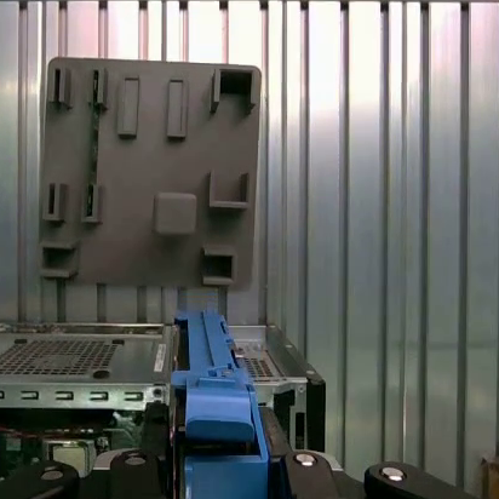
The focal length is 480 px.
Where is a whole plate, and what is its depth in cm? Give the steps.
Position in the image: (156, 170)
Edge pixels: (144, 285), (154, 60)
Span in pixels = √((154 − 144)² + (285 − 60)²) = 225 px
True span ≈ 21.7 cm
Distance from the camera = focal length × true span / span in pixels = 480 × 21.7 / 225 = 46.3 cm
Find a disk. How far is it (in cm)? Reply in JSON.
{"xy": [218, 394], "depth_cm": 13.0}
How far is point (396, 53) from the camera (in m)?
0.469
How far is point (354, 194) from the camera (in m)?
0.472
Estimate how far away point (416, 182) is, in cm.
47.2
